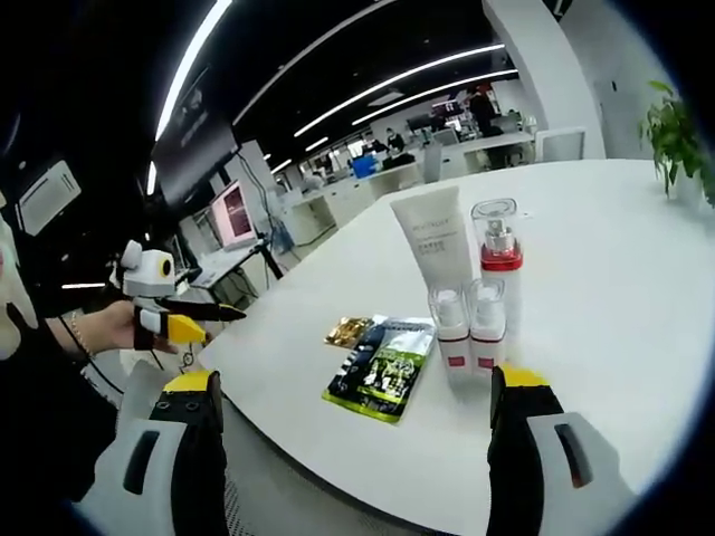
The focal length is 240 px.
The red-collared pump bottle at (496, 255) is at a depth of 16.6 centimeters.
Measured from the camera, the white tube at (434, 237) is 19.5 centimeters away.
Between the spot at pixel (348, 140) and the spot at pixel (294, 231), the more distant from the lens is the spot at pixel (348, 140).
